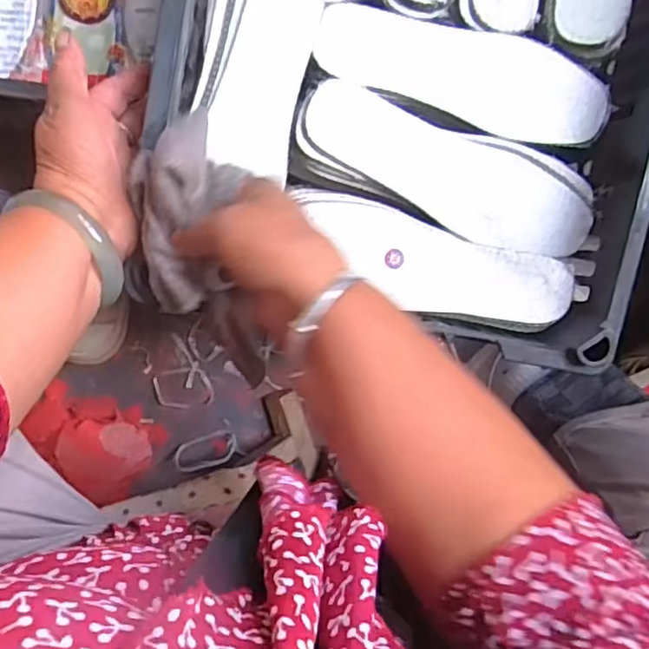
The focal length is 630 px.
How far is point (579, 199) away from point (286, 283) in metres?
0.289

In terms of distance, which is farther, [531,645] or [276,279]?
[276,279]

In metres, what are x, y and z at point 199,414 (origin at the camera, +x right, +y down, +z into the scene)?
(-0.139, 0.100, 0.700)

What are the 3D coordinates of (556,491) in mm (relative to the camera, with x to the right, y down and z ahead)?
(99, 71, 267)

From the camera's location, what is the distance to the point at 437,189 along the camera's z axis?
0.478 m

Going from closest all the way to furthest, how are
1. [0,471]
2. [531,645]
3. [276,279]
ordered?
[531,645] < [276,279] < [0,471]

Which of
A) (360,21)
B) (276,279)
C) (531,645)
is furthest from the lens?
(360,21)

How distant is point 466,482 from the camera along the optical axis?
0.265 m

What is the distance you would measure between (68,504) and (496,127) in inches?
15.70

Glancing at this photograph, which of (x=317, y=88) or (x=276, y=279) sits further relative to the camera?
(x=317, y=88)

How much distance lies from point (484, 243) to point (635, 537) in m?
0.225

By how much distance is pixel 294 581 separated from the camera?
21.6 centimetres

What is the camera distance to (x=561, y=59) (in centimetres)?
47.1

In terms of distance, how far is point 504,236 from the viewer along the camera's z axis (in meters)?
0.478

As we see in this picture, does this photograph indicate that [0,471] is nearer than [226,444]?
Yes

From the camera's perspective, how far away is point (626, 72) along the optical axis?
0.483 meters

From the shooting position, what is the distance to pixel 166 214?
356 millimetres

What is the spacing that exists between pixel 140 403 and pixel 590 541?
1.758 feet

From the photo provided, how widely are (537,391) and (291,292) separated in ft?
1.226

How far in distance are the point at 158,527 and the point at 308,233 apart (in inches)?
6.54

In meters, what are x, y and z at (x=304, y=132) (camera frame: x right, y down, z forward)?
(-0.014, -0.139, 0.453)

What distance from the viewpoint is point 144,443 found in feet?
2.273

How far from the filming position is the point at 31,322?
0.297 meters
